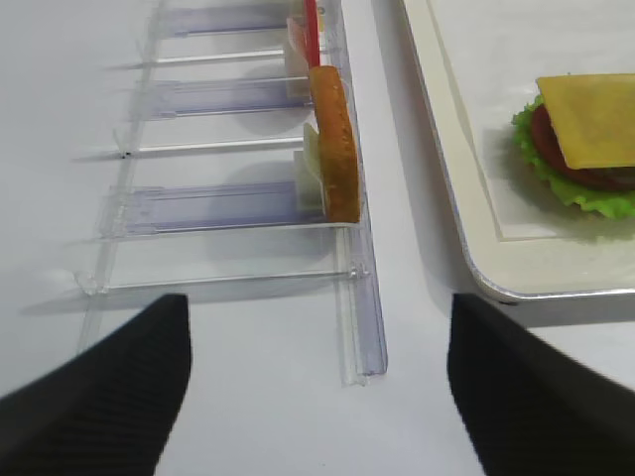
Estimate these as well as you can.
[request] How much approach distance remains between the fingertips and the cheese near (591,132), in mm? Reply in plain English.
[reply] Roughly 200 millimeters.
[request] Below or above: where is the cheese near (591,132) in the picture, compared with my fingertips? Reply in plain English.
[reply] The cheese near (591,132) appears above the fingertips in the picture.
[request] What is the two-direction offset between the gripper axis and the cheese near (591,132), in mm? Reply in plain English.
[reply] Slide 172 millimeters to the right and 7 millimeters up.
